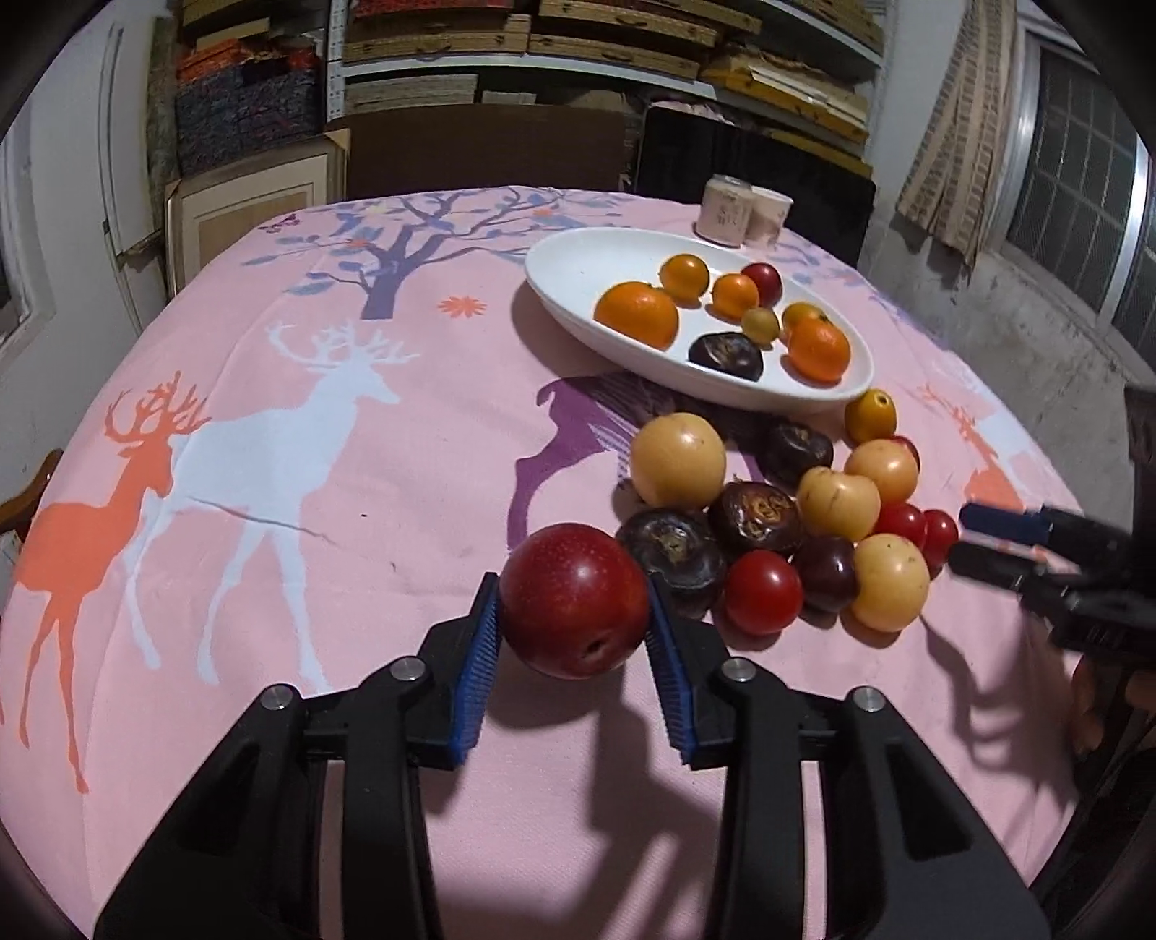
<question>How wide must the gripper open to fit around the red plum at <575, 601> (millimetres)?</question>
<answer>Around 34mm.</answer>
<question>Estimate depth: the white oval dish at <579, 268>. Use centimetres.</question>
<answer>Around 32.5cm.</answer>
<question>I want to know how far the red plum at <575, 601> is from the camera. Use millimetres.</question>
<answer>Around 93mm.</answer>
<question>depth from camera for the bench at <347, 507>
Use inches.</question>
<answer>Around 6.4in.</answer>
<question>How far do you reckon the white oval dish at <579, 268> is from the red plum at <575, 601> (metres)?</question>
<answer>Around 0.301m.</answer>
